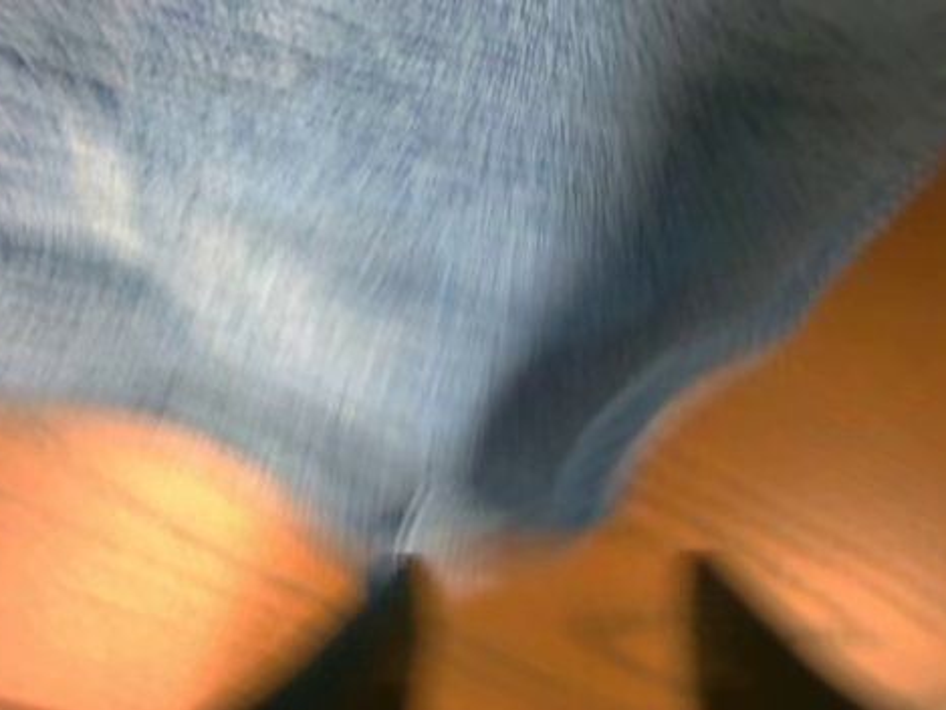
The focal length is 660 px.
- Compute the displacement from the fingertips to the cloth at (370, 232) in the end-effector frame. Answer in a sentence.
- Reaching the cloth means the fingers travel 4.1 centimetres left, 3.5 centimetres up and 7.8 centimetres forward.
